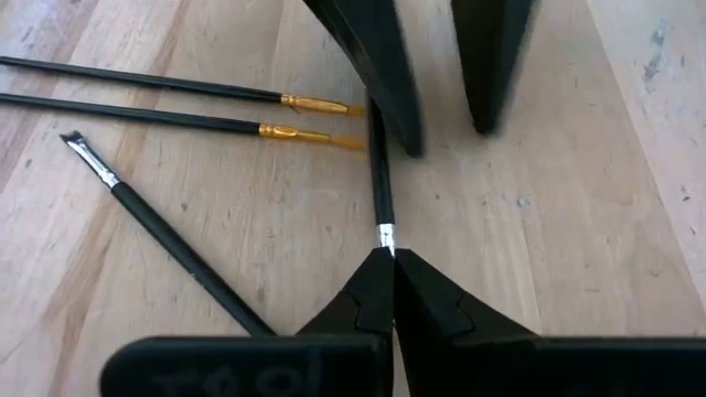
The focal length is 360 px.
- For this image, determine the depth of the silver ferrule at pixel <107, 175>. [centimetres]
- approximately 9.7 centimetres
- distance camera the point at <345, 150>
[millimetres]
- approximately 100 millimetres
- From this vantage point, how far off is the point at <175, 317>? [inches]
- approximately 3.3 inches
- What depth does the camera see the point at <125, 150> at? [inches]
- approximately 4.0 inches
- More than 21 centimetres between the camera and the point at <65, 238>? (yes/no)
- no
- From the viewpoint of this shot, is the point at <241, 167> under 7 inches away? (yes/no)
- yes
